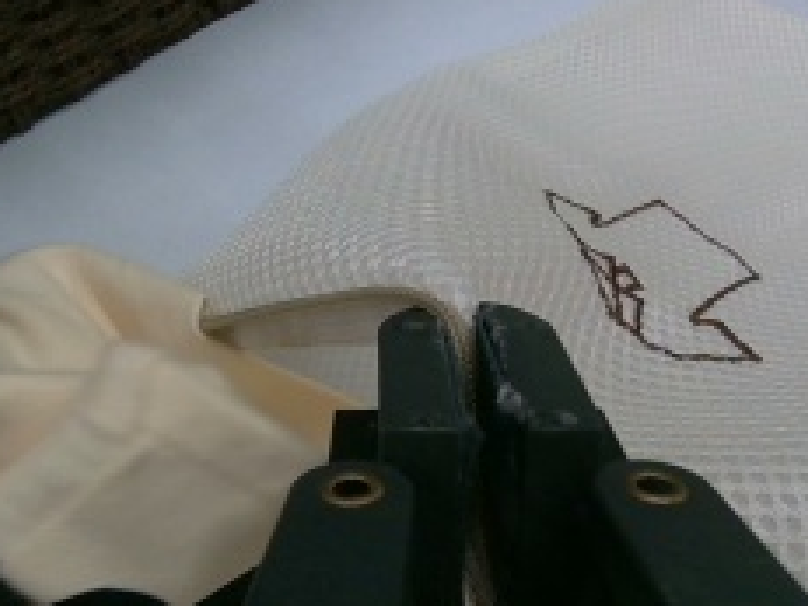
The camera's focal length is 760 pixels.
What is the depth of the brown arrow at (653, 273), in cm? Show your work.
Real size: about 7.9 cm
Endpoints: (546, 199), (730, 326)
Apparent size = sqrt((730 - 546)^2 + (326 - 199)^2) = 224 px
Depth = focal length * real size / apparent size = 760 * 7.9 / 224 = 26.8 cm
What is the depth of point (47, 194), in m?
0.299
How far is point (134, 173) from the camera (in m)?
0.303
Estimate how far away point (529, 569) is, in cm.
8.2
